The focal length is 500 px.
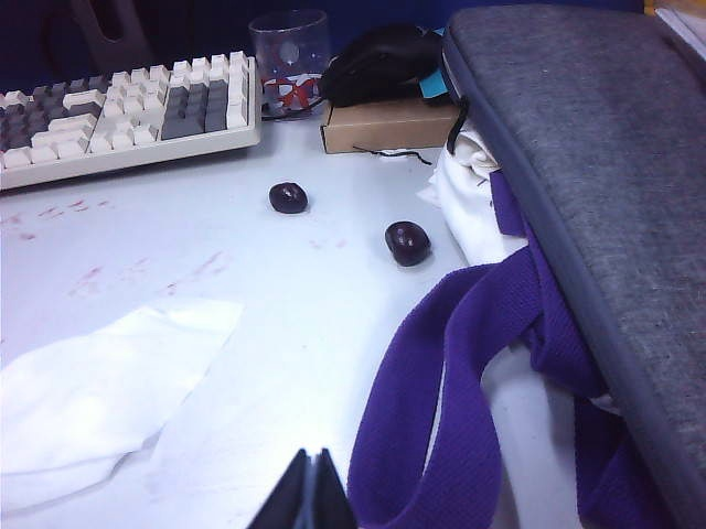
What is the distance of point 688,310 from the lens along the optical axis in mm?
182

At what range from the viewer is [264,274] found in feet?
1.106

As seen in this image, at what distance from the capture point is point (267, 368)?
0.273 m

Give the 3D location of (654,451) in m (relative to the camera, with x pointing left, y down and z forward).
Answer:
(-0.092, 0.059, 0.156)

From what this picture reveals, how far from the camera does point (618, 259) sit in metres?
0.198

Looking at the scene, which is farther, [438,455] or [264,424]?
[264,424]

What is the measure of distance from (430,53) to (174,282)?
28.9 centimetres

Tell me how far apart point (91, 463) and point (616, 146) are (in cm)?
29.4

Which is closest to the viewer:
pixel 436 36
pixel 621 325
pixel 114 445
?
pixel 621 325

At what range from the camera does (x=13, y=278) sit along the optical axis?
363 millimetres

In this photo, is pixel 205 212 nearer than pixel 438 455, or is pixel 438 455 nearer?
pixel 438 455

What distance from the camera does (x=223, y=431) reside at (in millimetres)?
245

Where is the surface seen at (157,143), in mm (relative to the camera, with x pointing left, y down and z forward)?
(177, -104, 441)

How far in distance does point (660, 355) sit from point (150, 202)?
0.391 metres

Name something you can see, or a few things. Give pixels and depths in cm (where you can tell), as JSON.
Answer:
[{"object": "purple strap", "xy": [441, 376]}, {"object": "wet wipes", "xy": [100, 386], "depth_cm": 27.6}]

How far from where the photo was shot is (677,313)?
181 millimetres

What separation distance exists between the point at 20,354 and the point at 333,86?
12.85 inches

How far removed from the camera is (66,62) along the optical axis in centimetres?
59.8
